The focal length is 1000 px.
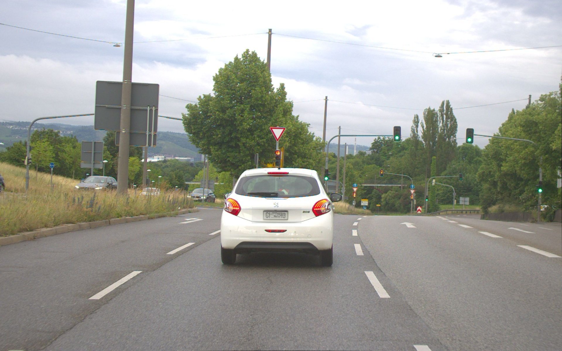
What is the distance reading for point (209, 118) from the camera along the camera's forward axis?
62868 mm

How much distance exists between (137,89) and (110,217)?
11078 mm

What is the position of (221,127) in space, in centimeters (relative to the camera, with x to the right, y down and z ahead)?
(-360, -275, 6303)

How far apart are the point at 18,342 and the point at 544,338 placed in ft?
14.7

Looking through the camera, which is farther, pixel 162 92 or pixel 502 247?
pixel 162 92

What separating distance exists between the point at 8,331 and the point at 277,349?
240 centimetres

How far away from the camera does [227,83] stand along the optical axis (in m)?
61.8

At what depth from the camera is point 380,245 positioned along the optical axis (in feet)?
64.0

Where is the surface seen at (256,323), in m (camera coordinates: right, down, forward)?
(-0.21, 1.38, 9.18)

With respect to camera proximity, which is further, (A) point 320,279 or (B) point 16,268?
(B) point 16,268

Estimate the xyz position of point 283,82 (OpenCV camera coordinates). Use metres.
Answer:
(0.30, -5.56, 62.45)

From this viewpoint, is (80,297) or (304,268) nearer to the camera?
(80,297)

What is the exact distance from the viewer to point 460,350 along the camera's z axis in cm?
815

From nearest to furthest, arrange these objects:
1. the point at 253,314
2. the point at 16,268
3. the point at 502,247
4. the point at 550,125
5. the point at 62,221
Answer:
1. the point at 253,314
2. the point at 16,268
3. the point at 502,247
4. the point at 62,221
5. the point at 550,125

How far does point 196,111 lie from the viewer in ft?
207

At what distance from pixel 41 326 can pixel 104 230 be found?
45.3ft

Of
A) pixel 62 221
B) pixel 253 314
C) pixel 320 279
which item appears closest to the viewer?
pixel 253 314

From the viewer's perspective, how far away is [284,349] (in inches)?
318

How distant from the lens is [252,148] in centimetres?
6162

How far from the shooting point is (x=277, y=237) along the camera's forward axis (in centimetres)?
1385

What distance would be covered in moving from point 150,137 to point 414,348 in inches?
1163

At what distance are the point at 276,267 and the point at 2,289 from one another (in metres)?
4.30

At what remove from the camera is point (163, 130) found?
36978mm
